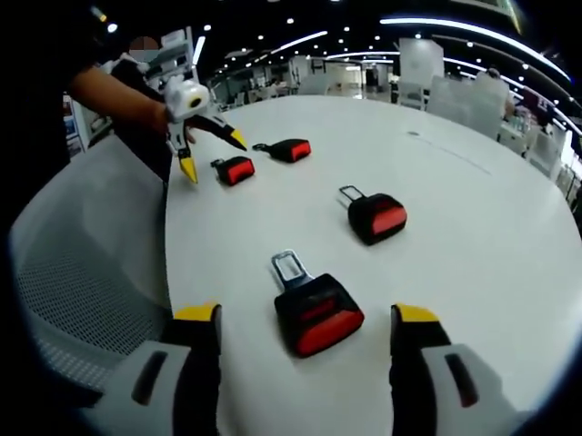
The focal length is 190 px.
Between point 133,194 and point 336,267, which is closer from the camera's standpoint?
point 336,267

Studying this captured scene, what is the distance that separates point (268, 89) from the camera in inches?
171.06

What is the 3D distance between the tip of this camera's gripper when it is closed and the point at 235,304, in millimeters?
58

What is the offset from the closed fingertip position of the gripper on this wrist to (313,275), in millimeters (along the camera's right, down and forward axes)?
(9, -19, 31)

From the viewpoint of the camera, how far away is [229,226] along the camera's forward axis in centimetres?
21.6

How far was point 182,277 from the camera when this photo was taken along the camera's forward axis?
0.546 feet

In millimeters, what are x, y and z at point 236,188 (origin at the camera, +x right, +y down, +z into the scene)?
(-92, -55, 280)

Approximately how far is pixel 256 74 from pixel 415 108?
502.6 centimetres

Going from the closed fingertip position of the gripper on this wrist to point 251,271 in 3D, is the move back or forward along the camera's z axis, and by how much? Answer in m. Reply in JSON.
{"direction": "forward", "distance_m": 0.041}

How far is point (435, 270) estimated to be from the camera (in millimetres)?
140

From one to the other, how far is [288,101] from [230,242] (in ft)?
4.218

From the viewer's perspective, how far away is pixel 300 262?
6.14 inches

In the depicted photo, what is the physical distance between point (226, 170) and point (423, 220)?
0.276 meters

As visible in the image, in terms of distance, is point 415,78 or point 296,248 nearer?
point 296,248

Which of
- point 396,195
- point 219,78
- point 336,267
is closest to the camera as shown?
point 336,267

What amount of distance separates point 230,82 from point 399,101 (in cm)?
520.0

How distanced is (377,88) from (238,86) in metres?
4.335

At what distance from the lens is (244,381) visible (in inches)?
3.76

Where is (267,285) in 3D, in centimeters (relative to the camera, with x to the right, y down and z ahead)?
(-2.4, 5.1, 15.4)

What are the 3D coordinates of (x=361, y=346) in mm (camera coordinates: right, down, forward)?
(44, 84, 108)

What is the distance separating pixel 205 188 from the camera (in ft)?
0.981

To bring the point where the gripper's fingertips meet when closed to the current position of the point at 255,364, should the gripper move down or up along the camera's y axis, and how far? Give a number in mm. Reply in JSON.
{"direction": "down", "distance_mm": 35}

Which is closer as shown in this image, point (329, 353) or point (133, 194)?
point (329, 353)

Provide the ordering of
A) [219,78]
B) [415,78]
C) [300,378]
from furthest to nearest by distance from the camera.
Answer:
[219,78] → [415,78] → [300,378]

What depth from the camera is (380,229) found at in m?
0.162

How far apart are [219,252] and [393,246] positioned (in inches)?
6.82

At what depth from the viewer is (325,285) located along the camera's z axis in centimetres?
11.9
